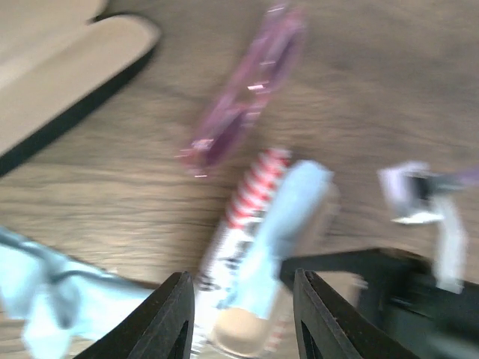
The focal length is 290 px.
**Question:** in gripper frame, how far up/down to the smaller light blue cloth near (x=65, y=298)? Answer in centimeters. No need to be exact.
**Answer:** Down: 8 centimeters

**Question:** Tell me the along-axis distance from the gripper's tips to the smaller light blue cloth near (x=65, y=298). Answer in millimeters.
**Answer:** 74 millimeters

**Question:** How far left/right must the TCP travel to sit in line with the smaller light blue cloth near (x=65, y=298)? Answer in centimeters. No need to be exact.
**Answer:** Left: 12 centimeters

